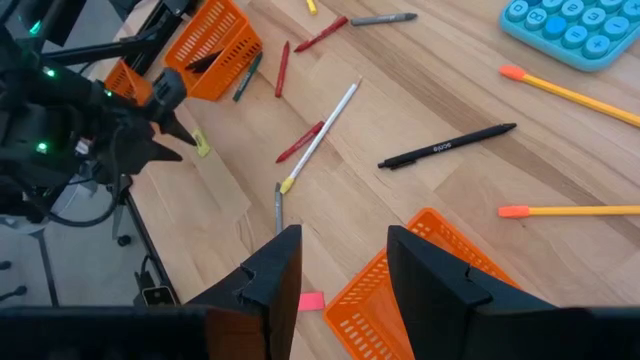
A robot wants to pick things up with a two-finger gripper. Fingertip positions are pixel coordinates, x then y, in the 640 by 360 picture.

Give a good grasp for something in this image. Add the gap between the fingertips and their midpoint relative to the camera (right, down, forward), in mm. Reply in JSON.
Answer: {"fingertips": [[450, 255], [470, 221]], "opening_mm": 36, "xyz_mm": [135, 53, 303]}

